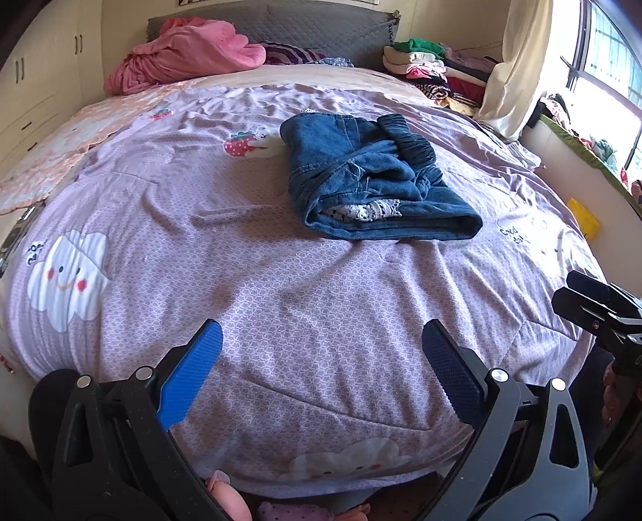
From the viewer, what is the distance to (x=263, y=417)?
12.5 cm

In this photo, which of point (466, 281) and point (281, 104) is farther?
point (281, 104)

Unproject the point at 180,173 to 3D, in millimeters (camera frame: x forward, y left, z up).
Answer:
(246, 164, 98)

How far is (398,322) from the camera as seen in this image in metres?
0.162

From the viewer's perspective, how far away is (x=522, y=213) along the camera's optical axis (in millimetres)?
279

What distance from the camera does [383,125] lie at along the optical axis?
238mm

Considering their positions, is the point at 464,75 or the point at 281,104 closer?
the point at 281,104

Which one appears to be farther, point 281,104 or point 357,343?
point 281,104

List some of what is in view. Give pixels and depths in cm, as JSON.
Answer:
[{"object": "pants", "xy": [369, 180], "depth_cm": 18.2}, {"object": "lilac bedspread", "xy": [281, 281], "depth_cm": 17.0}]

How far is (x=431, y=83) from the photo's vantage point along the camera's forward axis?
4.099 feet

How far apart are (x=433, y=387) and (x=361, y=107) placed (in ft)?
1.973

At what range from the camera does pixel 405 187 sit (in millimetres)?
201

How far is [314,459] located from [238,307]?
11.8cm

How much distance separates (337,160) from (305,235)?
63 millimetres

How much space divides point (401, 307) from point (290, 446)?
0.124 meters

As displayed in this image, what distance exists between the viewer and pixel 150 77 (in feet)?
2.788

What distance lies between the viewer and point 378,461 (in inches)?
4.98

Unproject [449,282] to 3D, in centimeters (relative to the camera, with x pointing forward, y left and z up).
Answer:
(18.5, -10.7, -2.2)
